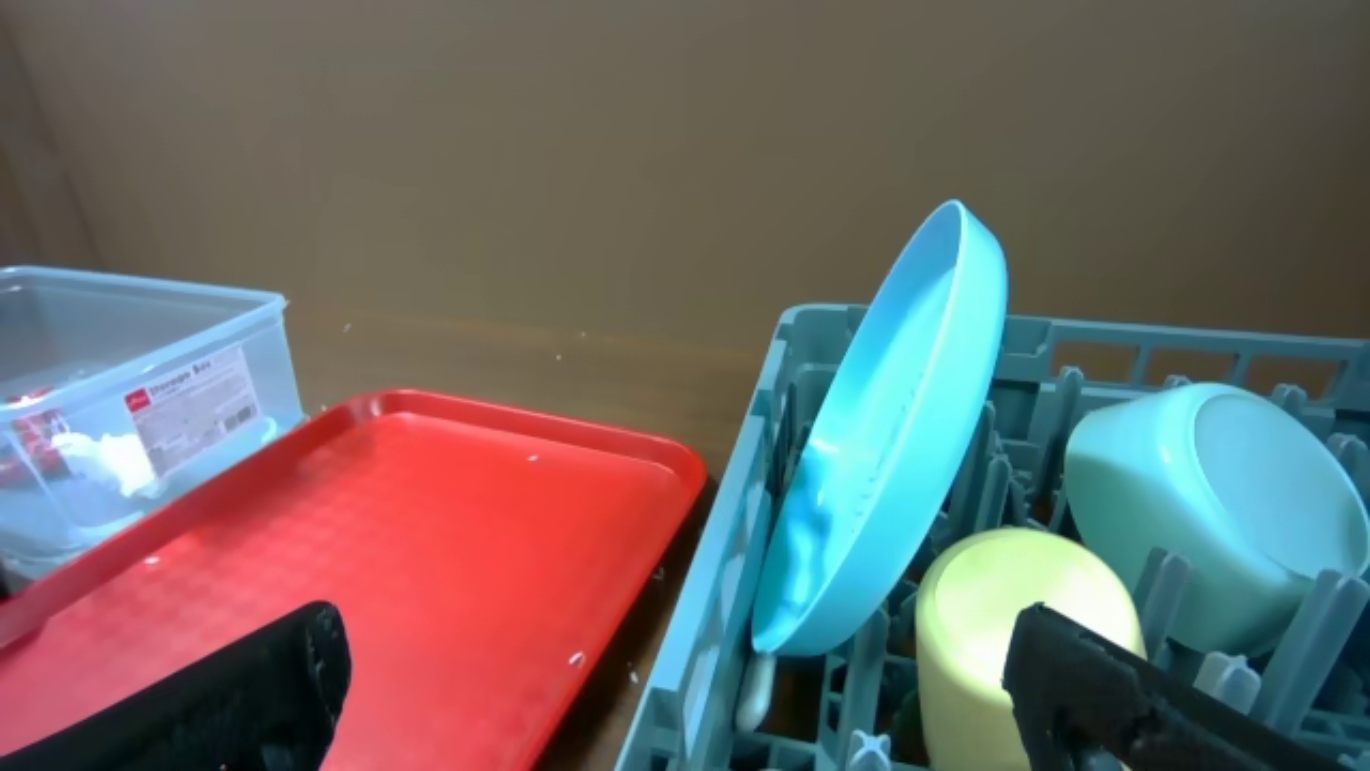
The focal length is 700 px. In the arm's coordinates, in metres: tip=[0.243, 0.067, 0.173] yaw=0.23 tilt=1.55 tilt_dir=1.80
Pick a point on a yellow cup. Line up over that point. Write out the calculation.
Yellow cup: at (972, 613)
Going straight down, the gripper lands: below the image
Offset right in the image ≈ 0.084 m
Offset up in the image ≈ 0.082 m
Image right, in the arm's axes = (cos(yaw), sin(yaw)) = (cos(0.23), sin(0.23)) = (0.974, 0.228)
Image up, in the arm's axes = (-sin(yaw), cos(yaw)) = (-0.228, 0.974)
Move = offset right · image right + offset up · image up = 0.084 · (0.974, 0.228) + 0.082 · (-0.228, 0.974) = (0.063, 0.099) m
Target = tip + move = (0.243, 0.067) + (0.063, 0.099) = (0.306, 0.166) m
Length of the move = √(0.063² + 0.099²) = 0.117 m
Already lined up (within 0.02 m)? 0.117 ≥ 0.02, so no
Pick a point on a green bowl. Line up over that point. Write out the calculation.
Green bowl: at (1221, 504)
Going straight down, the gripper lands: below the image
Offset right in the image ≈ 0.207 m
Offset up in the image ≈ 0.149 m
Image right, in the arm's axes = (cos(yaw), sin(yaw)) = (cos(0.23), sin(0.23)) = (0.974, 0.228)
Image up, in the arm's axes = (-sin(yaw), cos(yaw)) = (-0.228, 0.974)
Move = offset right · image right + offset up · image up = 0.207 · (0.974, 0.228) + 0.149 · (-0.228, 0.974) = (0.168, 0.192) m
Target = tip + move = (0.243, 0.067) + (0.168, 0.192) = (0.411, 0.259) m
Length of the move = √(0.168² + 0.192²) = 0.255 m
Already lined up (within 0.02 m)? 0.255 ≥ 0.02, so no
